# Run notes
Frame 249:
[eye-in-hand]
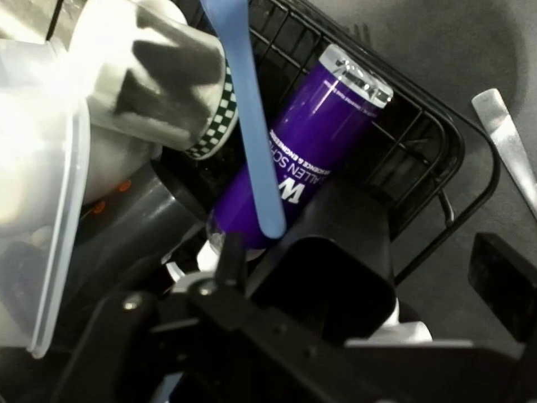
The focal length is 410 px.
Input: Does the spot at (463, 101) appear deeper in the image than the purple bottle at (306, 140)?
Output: Yes
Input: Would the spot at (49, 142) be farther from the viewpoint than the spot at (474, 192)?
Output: No
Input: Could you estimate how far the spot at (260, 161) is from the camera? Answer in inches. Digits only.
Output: 9.4
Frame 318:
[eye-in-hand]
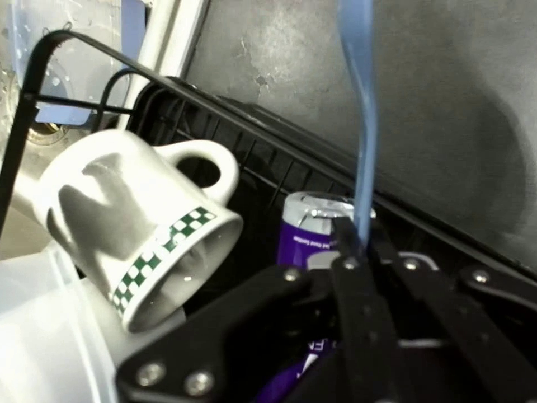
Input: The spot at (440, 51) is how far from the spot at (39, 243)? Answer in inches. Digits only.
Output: 19.3
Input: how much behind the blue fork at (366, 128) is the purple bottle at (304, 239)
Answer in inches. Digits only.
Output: 2.2
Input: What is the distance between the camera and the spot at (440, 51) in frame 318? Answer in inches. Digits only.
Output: 10.0
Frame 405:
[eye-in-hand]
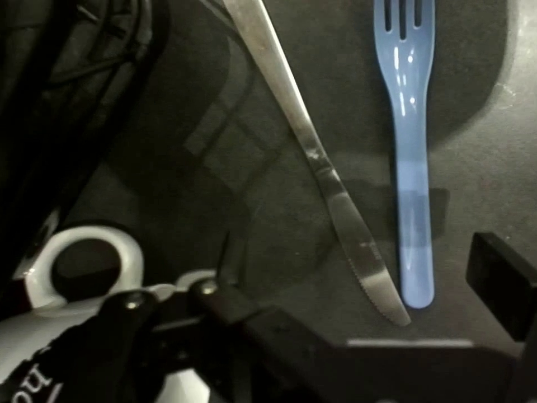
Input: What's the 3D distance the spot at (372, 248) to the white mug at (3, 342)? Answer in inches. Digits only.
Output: 8.3
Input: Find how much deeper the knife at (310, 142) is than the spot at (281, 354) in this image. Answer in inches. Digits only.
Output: 5.6
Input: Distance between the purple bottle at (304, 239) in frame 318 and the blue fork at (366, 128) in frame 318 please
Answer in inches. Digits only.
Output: 2.9
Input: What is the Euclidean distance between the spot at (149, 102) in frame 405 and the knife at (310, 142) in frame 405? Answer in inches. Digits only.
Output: 3.7
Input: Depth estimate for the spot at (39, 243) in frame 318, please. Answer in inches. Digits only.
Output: 20.2
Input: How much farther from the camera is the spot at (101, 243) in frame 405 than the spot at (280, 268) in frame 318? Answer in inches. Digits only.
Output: 5.8
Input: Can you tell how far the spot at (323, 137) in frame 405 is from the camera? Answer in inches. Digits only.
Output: 8.7
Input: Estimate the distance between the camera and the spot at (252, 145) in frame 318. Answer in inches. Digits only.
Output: 10.5
